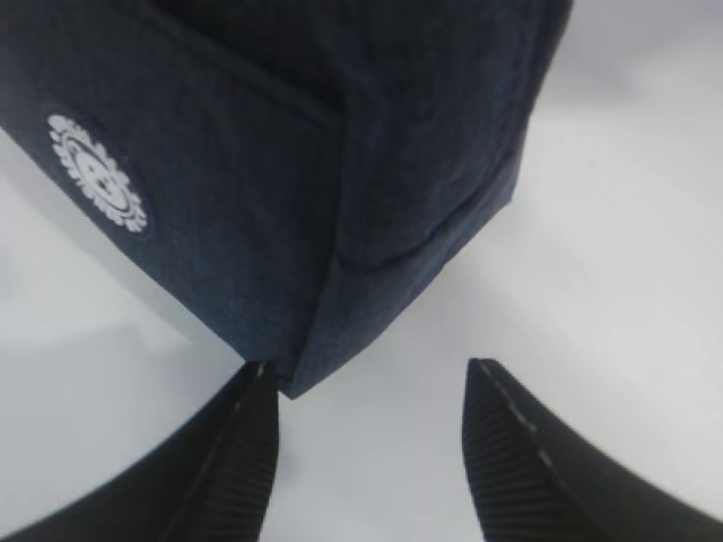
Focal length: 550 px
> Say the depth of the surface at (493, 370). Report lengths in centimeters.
10.9
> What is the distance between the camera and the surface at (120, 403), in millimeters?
214
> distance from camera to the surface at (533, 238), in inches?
9.3
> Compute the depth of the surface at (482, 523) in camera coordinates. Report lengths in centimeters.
10.5
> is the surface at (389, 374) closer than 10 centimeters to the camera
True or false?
False
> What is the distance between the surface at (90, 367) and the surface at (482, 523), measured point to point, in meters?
0.171
